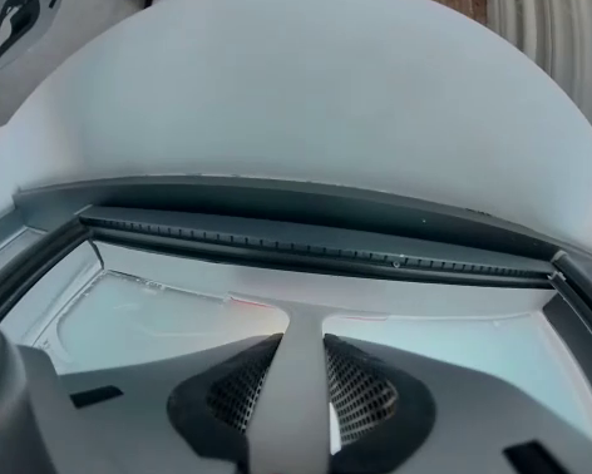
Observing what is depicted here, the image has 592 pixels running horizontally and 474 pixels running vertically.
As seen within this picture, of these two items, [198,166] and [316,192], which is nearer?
[316,192]

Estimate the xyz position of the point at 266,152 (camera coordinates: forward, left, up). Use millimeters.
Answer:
(217, 36, 103)

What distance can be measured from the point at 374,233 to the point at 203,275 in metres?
0.191

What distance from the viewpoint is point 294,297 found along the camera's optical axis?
0.190 m

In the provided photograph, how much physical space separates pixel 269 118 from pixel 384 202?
162 millimetres

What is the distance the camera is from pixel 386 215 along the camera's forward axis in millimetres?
188

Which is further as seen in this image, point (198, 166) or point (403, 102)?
point (198, 166)

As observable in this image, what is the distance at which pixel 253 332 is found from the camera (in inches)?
6.85

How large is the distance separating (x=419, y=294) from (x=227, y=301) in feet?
0.704

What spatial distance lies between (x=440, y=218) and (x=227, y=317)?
26.3 cm

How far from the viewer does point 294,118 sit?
0.196 metres

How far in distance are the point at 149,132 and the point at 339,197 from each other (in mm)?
280

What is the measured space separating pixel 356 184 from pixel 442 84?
16.2 centimetres

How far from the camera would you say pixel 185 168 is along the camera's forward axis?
23.6 cm

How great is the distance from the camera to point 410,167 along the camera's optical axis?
20.2 cm

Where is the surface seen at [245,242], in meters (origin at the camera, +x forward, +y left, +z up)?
(0.177, 0.048, -0.005)

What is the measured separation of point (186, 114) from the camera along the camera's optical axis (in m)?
0.202

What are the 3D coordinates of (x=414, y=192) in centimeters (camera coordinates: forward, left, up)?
(21.5, -15.2, 5.8)

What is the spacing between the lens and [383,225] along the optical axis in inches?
7.49

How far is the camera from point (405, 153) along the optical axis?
19.6 cm
